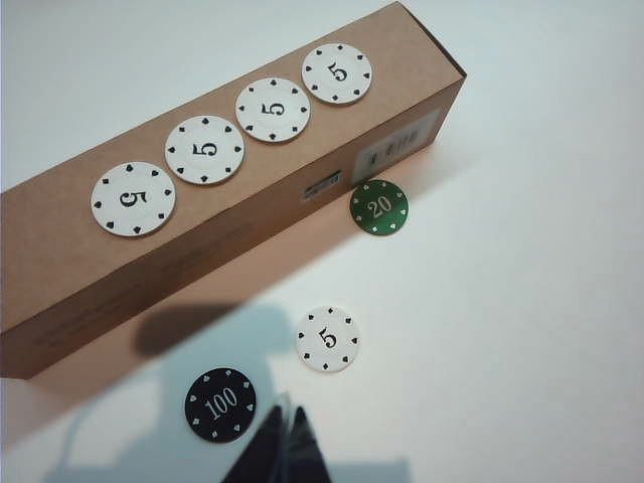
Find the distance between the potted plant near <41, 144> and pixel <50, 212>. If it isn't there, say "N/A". N/A
Say whether pixel <610, 116> is located less than 50 centimetres from the camera that shot this. Return a boolean. true
Point to the green chip, then give the depth in cm. If it isn't there, say "N/A". <380, 207>, 30.0 centimetres
